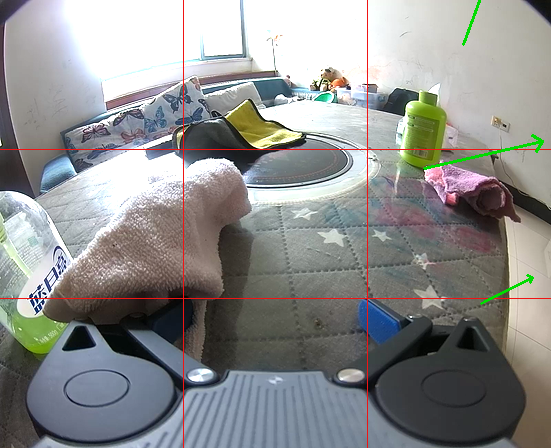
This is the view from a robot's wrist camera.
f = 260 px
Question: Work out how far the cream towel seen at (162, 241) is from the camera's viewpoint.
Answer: approximately 9.8 centimeters

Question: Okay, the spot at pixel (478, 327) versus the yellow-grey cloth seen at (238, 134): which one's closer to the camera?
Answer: the spot at pixel (478, 327)

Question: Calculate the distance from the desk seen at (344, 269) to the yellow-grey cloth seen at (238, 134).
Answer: approximately 30.3 centimeters

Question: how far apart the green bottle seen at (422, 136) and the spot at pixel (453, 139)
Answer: approximately 19.6 centimeters

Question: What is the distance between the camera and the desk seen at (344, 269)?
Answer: approximately 18.8 centimeters

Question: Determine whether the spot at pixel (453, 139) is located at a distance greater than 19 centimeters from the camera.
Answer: yes

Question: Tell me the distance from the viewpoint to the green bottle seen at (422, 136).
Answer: approximately 31.7 centimeters

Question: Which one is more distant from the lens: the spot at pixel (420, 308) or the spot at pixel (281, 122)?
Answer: the spot at pixel (281, 122)

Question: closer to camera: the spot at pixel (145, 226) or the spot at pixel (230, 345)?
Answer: the spot at pixel (145, 226)

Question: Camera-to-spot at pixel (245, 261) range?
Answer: approximately 19.9 centimeters

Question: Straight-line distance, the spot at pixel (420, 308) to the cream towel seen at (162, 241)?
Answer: approximately 16.3 centimeters

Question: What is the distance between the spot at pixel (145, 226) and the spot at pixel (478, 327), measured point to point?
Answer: approximately 13.7 centimeters

